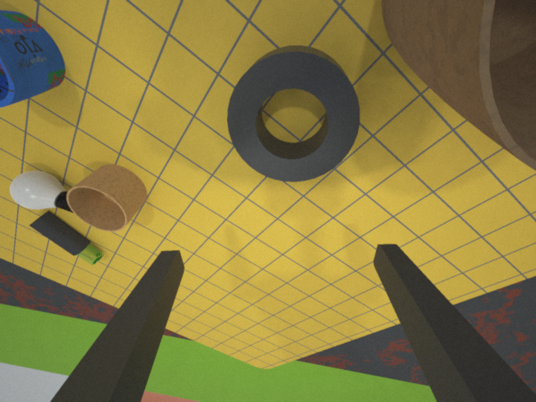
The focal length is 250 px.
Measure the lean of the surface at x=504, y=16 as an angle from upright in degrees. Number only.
90
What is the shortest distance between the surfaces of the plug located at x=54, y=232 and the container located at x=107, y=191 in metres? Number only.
0.054
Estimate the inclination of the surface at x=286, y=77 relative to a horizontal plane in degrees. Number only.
0
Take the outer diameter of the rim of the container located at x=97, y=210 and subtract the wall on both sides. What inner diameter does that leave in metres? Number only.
0.034
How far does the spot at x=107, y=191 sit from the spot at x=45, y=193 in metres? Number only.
0.051
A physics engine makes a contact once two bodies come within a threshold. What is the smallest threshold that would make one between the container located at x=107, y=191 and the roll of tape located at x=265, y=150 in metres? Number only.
0.079
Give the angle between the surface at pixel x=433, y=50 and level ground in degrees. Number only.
89
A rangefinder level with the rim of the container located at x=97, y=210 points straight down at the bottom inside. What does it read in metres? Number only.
0.023
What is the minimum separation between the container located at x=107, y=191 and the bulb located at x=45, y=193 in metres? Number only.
0.007
